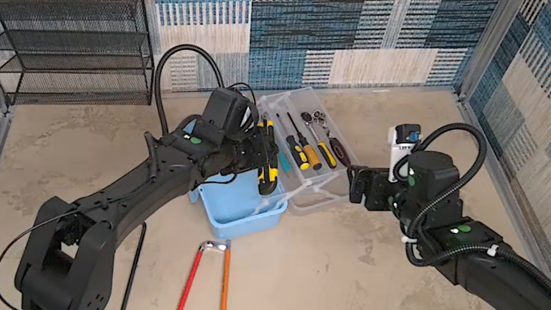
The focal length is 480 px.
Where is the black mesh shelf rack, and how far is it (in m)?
(52, 33), 1.125 m
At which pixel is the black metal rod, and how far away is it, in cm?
(122, 309), 89.0 cm
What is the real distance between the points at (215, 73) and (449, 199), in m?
0.413
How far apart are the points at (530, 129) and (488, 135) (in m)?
0.151
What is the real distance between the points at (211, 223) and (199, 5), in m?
0.491
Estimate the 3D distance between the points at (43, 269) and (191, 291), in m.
0.434
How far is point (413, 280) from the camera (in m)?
0.911
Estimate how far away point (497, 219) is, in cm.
100.3
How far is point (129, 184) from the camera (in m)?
0.590
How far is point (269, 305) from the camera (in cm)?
88.7
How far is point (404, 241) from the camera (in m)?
0.660
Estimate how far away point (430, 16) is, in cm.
111.8
